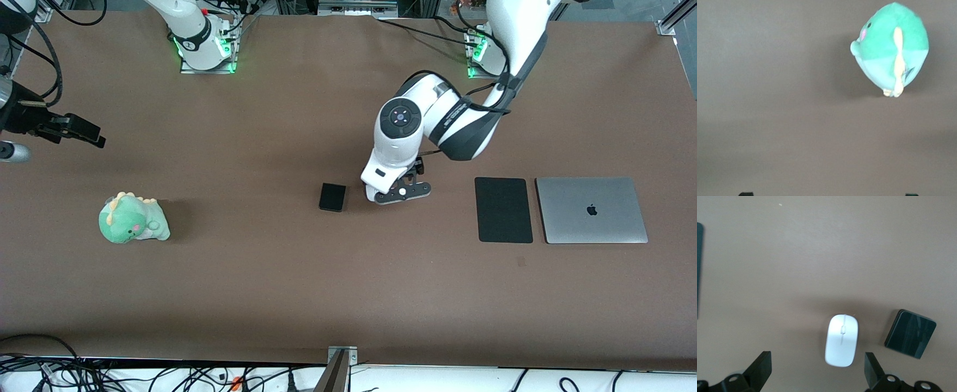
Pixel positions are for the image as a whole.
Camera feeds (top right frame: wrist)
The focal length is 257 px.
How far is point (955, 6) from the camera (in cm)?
50.6
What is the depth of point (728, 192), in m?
0.615
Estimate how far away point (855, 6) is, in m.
0.514
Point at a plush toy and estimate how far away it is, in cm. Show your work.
Position in the image: (892, 49)
Endpoints: (864, 25), (919, 70)
Size in the image = √((919 - 864)² + (70 - 25)²) = 71 px
True size ≈ 10.7 cm
Distance = focal length × true size / size in the image = 257 × 10.7 / 71 = 38.7 cm
